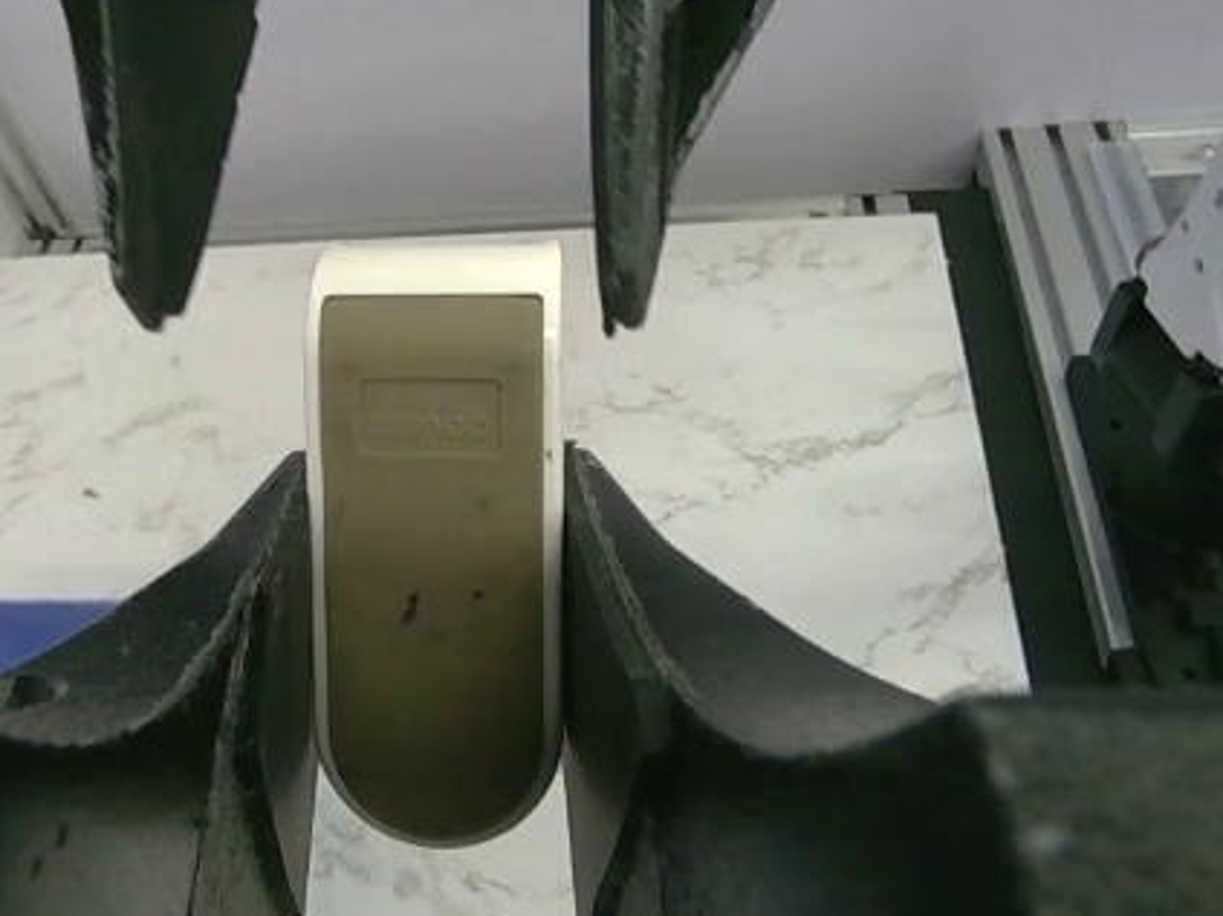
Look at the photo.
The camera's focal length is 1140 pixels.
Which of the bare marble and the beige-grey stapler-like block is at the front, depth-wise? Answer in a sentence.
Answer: Between the bare marble and the beige-grey stapler-like block, the one that comes first in depth is the beige-grey stapler-like block.
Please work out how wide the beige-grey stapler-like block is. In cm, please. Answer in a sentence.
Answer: The breadth of the beige-grey stapler-like block is about 2.6 cm.
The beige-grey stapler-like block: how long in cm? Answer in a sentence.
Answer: Physically, the beige-grey stapler-like block is about 6.5 cm in length.
